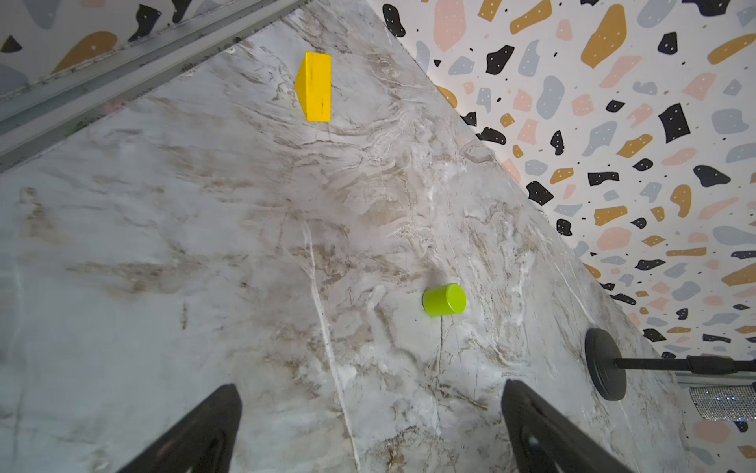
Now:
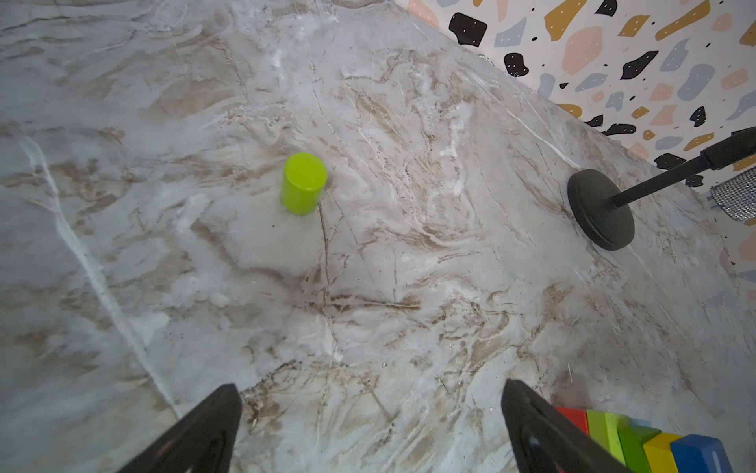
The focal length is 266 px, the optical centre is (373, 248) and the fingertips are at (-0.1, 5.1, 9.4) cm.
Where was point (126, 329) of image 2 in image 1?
[335, 373]
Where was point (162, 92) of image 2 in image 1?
[370, 205]
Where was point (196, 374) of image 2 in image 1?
[365, 418]
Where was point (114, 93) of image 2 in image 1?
[348, 200]
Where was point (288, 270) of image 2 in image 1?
[419, 356]
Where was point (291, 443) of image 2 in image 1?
out of view
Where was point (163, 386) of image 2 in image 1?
[348, 421]
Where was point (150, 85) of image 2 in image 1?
[365, 198]
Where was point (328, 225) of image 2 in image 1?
[444, 328]
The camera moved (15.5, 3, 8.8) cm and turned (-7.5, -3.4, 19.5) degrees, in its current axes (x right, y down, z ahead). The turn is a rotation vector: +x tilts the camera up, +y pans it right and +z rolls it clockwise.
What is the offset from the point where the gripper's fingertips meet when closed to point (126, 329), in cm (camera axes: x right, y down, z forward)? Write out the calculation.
Match in image 1: (335, 373)
Lens distortion: small
Corrected for the turn = (335, 373) rotated by (7.5, 3.4, -19.5) degrees = (388, 336)
Parallax in x = 388 - 126 = 262 px
Pixels from centre = 388 - 373 = 15 px
Depth = (focal length · move right - pixels from centre · move ahead) / parallax = (266 · 15.5 - 15 · 8.8) / 262 = (4123 - 132) / 262 = 3991 / 262 = 15.2 cm
Right of the camera ≈ -14.1 cm
Down from the camera ≈ 4.2 cm
From the fingertips = (right, down, depth) - fingertips = (-14.1, 4.2, 15.2) - (-0.1, 5.1, 9.4) = (-14.0, -0.9, 5.8) cm
Is that point where the fingertips would close? no
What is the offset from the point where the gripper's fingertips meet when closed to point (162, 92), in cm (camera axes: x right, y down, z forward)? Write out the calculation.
Match in image 1: (370, 205)
Lens distortion: small
Corrected for the turn = (370, 205) rotated by (7.5, 3.4, -19.5) degrees = (365, 170)
Parallax in x = 365 - 162 = 203 px
Pixels from centre = 365 - 373 = -8 px
Depth = (focal length · move right - pixels from centre · move ahead) / parallax = (266 · 15.5 - (-8) · 8.8) / 203 = (4123 - (-70.4)) / 203 = 4193.4 / 203 = 20.7 cm
Right of the camera ≈ -16.5 cm
Down from the camera ≈ -11.4 cm
From the fingertips = (right, down, depth) - fingertips = (-16.5, -11.4, 20.7) - (-0.1, 5.1, 9.4) = (-16.4, -16.5, 11.3) cm
Is that point where the fingertips would close? no
